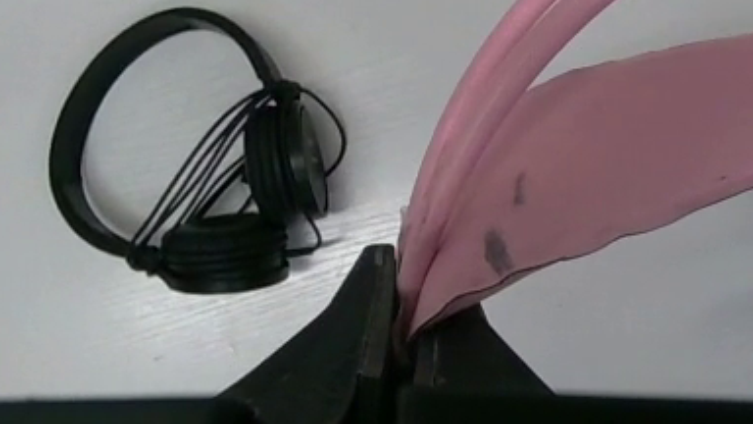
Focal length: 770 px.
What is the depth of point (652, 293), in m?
0.462
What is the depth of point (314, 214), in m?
0.423
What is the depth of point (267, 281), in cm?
41.9
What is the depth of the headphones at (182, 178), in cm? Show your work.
Actual span ≈ 13.6 cm
Endpoints: (114, 255), (279, 71)
Span in pixels = sqrt((279 - 114)^2 + (255 - 71)^2) = 247 px
Depth = focal length * actual span / span in pixels = 770 * 13.6 / 247 = 42.4 cm
